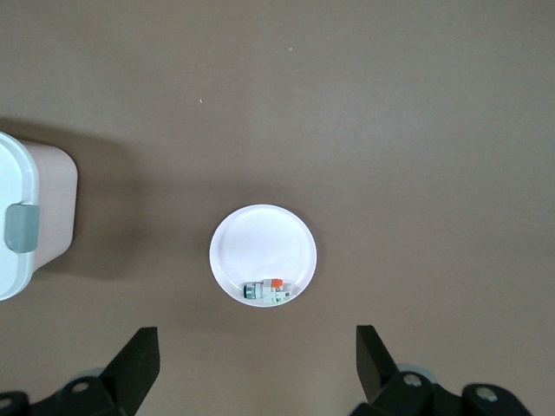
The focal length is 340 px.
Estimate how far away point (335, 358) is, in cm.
62.6
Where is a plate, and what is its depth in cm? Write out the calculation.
Position in the image: (263, 243)
Edges: (209, 255), (316, 255)
Span in pixels = 316 - 209 = 107 px
Physical span ≈ 18.3 cm
Depth = focal length · physical span / span in pixels = 340 · 18.3 / 107 = 58.1 cm
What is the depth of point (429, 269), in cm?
58.9
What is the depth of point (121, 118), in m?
0.561
